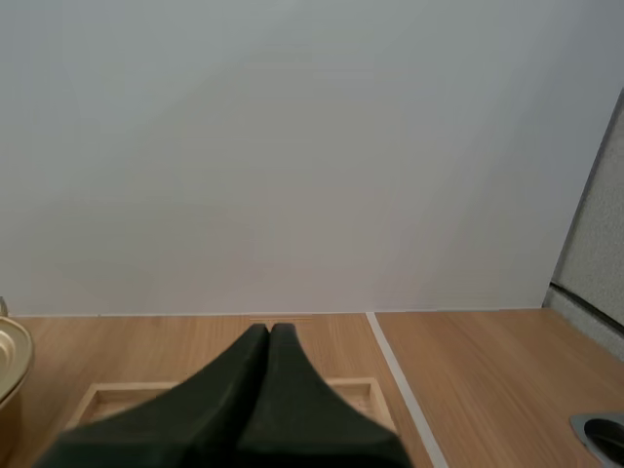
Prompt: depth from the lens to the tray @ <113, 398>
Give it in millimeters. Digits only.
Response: 329

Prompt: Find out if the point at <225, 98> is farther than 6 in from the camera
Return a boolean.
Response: True

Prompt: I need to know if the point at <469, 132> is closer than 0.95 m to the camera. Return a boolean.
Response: True

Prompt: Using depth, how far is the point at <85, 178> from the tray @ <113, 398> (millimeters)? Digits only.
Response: 227

